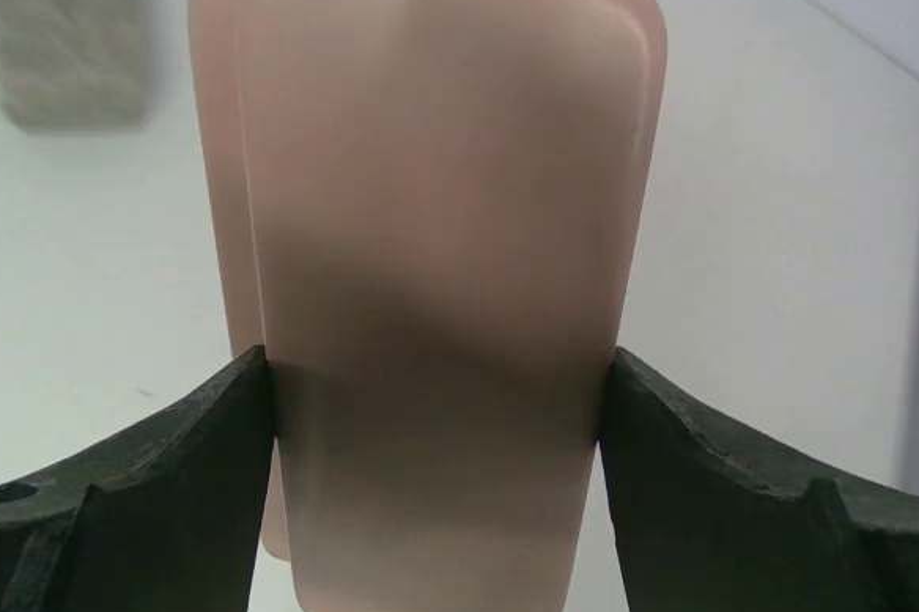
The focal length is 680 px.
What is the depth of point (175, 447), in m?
0.088
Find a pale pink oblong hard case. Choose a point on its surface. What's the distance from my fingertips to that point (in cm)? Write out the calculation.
Where the fingertips would meet: pixel (439, 358), depth ~ 14.9 cm
Pale pink oblong hard case: pixel (453, 68), depth ~ 10.6 cm
Forward = object depth - fingertip depth = 10.6 - 14.9 = -4.3 cm
Right of the fingertips ~ 0.3 cm
Down from the fingertips ~ -5.0 cm
Total distance = sqrt(forward**2 + right**2 + down**2) = sqrt((-4.3)**2 + 0.3**2 + (-5.0)**2) = 6.6 cm
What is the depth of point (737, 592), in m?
0.074
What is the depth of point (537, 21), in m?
0.103
